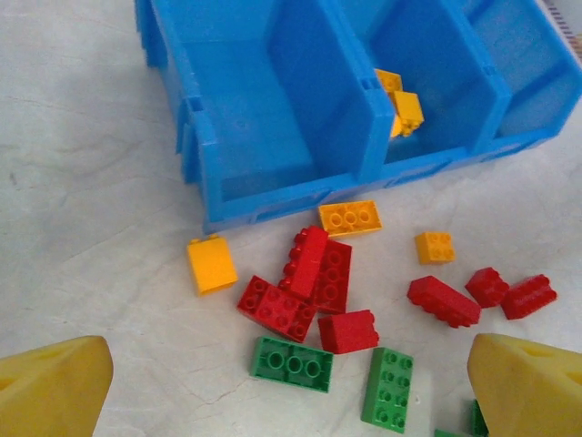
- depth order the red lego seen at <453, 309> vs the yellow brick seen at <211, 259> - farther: red lego
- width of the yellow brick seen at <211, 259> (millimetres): 32
